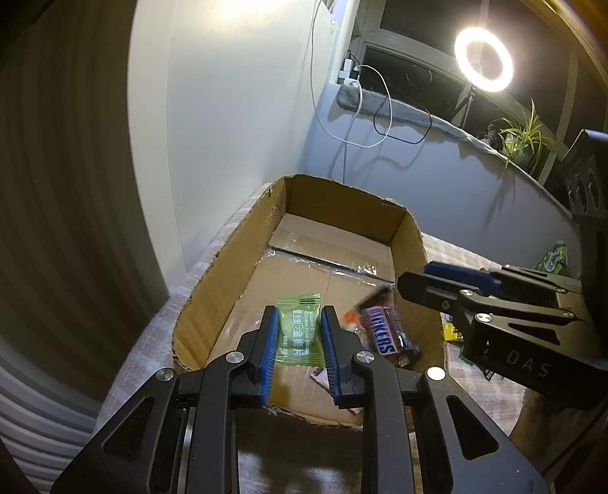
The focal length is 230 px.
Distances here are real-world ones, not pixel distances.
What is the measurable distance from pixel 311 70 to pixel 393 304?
49.7cm

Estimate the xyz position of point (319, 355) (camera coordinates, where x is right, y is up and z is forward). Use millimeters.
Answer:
(10, -52, 109)

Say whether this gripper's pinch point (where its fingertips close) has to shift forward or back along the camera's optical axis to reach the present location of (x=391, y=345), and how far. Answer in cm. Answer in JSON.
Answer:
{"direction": "forward", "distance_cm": 3.6}

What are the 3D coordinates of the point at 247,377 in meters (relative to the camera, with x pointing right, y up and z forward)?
(-0.019, -0.045, 0.074)

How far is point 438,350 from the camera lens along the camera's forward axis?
13.6cm

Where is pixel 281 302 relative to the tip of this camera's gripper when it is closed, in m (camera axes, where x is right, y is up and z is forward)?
(-0.010, 0.006, -0.001)

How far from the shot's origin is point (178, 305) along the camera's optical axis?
0.195 m

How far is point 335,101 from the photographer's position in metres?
0.598

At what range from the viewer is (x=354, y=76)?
667 millimetres

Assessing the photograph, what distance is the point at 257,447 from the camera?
117 millimetres

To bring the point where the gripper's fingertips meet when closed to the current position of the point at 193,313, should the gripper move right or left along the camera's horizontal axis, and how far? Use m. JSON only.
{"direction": "left", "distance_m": 0.066}

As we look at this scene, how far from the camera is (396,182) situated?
27.93 inches

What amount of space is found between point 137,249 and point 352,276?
217 millimetres

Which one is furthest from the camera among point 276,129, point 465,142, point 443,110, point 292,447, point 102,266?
point 443,110

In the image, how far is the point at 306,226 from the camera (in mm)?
304

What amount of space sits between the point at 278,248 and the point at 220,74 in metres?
0.197

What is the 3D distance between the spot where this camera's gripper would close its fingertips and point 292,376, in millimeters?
67

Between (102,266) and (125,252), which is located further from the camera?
(102,266)

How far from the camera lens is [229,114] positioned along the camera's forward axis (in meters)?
0.212

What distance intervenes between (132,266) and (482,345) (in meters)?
0.256

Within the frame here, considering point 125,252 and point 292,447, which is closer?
point 292,447

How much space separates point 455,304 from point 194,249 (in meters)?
0.244

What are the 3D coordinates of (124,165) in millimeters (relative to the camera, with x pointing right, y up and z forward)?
(-112, 56, 112)

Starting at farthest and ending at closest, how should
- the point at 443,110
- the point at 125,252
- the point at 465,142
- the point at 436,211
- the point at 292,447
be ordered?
the point at 443,110 → the point at 436,211 → the point at 465,142 → the point at 125,252 → the point at 292,447

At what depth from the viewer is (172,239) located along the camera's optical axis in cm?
18.7

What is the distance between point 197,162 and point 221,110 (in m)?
0.061
